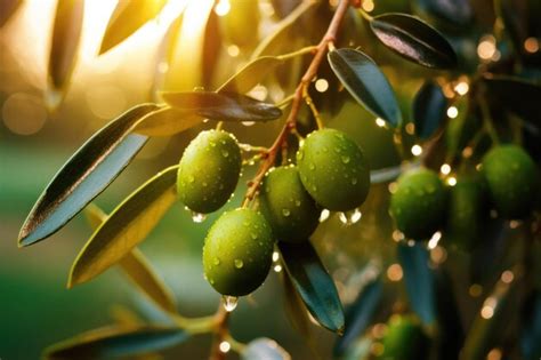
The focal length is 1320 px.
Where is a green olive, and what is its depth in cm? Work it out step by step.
Position in the image: (237, 252)
Opposite edges: (227, 294), (248, 209)
Apparent size = √((248 - 227)² + (294 - 209)²) = 88 px
Actual size ≈ 2.4 cm
Depth = focal length × actual size / apparent size = 1320 × 2.4 / 88 = 36.0 cm
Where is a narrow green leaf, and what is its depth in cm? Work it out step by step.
Position in the image: (85, 175)
Opposite edges: (19, 245), (152, 104)
Apparent size = √((152 - 19)² + (245 - 104)²) = 194 px
Actual size ≈ 5.4 cm
Depth = focal length × actual size / apparent size = 1320 × 5.4 / 194 = 36.7 cm
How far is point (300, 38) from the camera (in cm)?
47.9
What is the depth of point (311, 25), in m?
0.487
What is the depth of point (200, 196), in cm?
36.6
